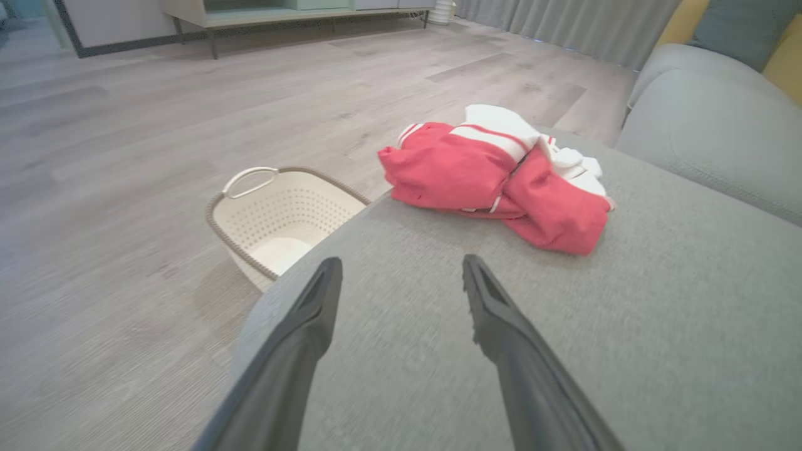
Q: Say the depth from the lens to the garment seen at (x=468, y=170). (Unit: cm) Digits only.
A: 22.5
